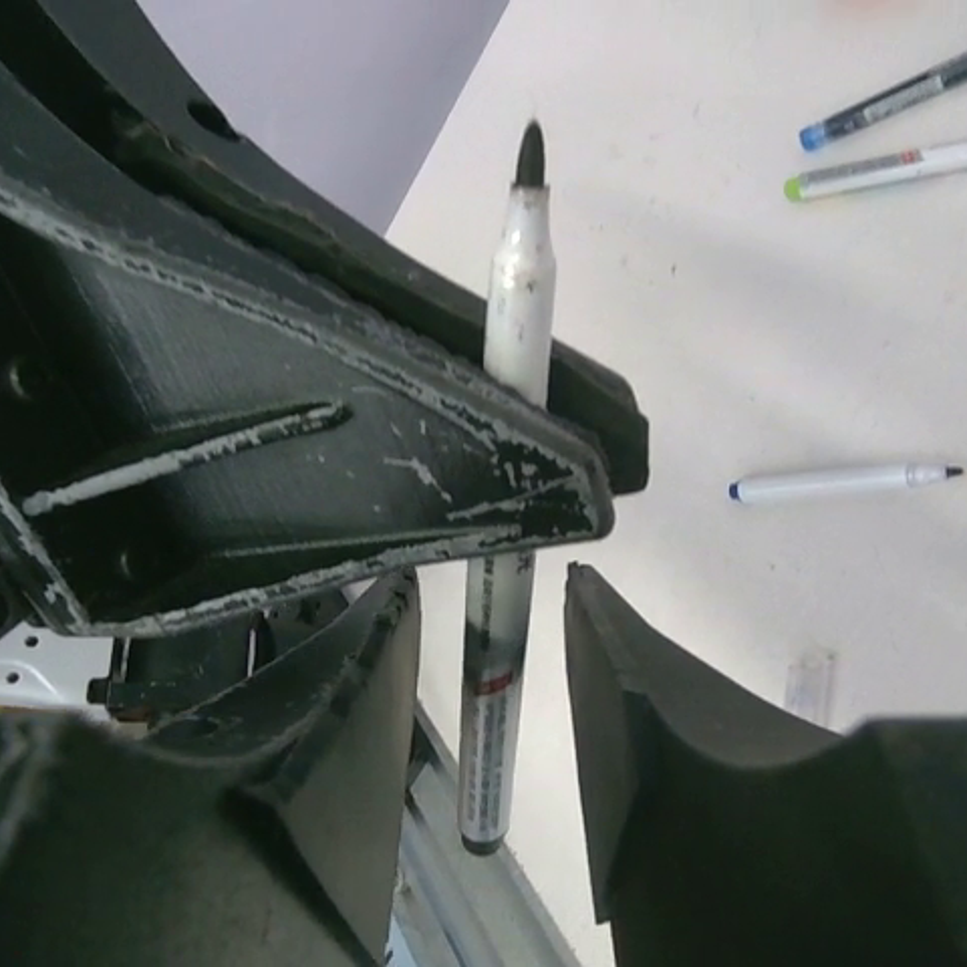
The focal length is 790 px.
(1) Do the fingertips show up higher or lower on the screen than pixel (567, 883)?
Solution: higher
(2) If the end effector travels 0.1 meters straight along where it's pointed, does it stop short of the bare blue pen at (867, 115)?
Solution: yep
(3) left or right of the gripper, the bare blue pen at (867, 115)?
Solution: right
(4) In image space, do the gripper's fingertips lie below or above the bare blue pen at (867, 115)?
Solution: below
